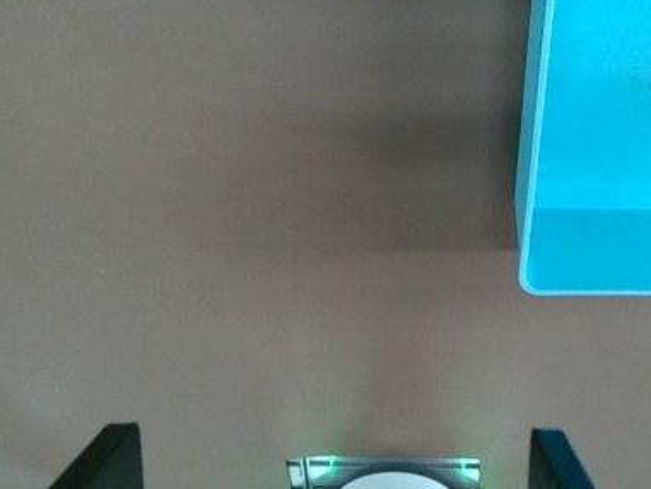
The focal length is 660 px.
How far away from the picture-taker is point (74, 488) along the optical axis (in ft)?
0.421

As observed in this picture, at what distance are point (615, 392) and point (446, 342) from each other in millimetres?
169

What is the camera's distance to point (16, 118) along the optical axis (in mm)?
519

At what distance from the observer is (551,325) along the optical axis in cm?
56.6

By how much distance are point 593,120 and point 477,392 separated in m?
0.280

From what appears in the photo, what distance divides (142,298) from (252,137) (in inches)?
7.51

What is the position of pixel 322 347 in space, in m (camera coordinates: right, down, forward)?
(-0.002, 0.093, 0.608)

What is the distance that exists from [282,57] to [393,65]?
0.259 feet

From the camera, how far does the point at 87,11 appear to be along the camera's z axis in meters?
0.466

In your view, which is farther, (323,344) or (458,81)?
(323,344)

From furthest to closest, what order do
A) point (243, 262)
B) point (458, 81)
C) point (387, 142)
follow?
point (243, 262) > point (387, 142) > point (458, 81)

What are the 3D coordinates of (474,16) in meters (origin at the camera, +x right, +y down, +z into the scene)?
(0.101, -0.155, 0.434)

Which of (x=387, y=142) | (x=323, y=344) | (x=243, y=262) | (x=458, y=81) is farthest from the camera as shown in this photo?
(x=323, y=344)

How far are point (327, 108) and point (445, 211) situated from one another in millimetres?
124

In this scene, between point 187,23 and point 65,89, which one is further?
point 65,89

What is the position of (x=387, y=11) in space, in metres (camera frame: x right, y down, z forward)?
(0.042, -0.159, 0.440)

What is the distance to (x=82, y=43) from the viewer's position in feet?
1.573

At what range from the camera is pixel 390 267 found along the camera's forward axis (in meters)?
0.552

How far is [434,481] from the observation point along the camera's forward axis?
687mm

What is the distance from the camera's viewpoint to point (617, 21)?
424 mm

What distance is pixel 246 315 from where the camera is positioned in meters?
0.597

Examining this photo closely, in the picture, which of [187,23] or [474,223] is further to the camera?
[474,223]

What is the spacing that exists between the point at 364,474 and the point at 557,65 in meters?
0.455
